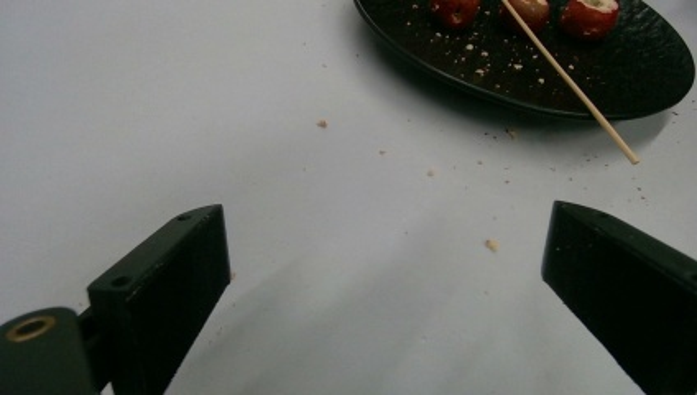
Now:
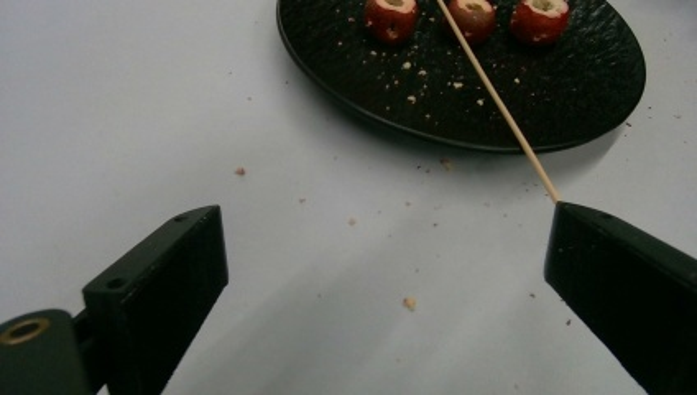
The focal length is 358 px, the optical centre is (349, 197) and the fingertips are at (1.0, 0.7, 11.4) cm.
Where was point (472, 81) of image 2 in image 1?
[530, 64]
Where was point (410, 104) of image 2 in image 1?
[478, 76]
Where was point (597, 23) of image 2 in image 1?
[641, 24]
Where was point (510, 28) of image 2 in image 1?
[561, 24]
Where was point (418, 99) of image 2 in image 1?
[485, 73]
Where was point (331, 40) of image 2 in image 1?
[400, 19]
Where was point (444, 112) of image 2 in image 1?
[511, 85]
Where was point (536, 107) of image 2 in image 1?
[593, 88]
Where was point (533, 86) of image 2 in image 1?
[587, 72]
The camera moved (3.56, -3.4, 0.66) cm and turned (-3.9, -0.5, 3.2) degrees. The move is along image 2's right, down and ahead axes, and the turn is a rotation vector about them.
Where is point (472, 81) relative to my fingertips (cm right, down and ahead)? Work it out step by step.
In image 1: (530, 64)
Lens distortion: small
With the camera's turn undone = (530, 64) rotated by (3.9, 0.5, -3.2) degrees = (531, 24)
Shift in x = 531 - 472 = 59 px
Pixels from centre = 531 - 349 = 182 px
Depth = (focal length × move right - pixels from centre × move ahead) / shift = (358 × 3.56 - 182 × 0.66) / 59 = (1274.48 - 120.12) / 59 = 1154.36 / 59 = 19.6 cm
Right of the camera = (x - centre x) × depth / focal length = (472 - 349) × 19.6 / 358 = 6.7 cm
Down from the camera = (y - centre y) × depth / focal length = (81 - 197) × 19.6 / 358 = -6.4 cm
Offset = (right, down, depth) - fingertips = (6.7, -6.4, 19.6) - (1.0, 0.7, 11.4) = (5.7, -7.1, 8.2) cm
Is that point where the fingertips would close? no
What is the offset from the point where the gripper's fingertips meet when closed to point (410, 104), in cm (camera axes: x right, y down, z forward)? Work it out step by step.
In image 1: (478, 76)
Lens distortion: small
With the camera's turn undone = (478, 76) rotated by (3.9, 0.5, -3.2) degrees = (477, 40)
Shift in x = 477 - 410 = 67 px
Pixels from centre = 477 - 349 = 128 px
Depth = (focal length × move right - pixels from centre × move ahead) / shift = (358 × 3.56 - 128 × 0.66) / 67 = (1274.48 - 84.48) / 67 = 1190 / 67 = 17.8 cm
Right of the camera = (x - centre x) × depth / focal length = (410 - 349) × 17.8 / 358 = 3.0 cm
Down from the camera = (y - centre y) × depth / focal length = (104 - 197) × 17.8 / 358 = -4.6 cm
Offset = (right, down, depth) - fingertips = (3.0, -4.6, 17.8) - (1.0, 0.7, 11.4) = (2.0, -5.3, 6.4) cm
Is that point where the fingertips would close? no
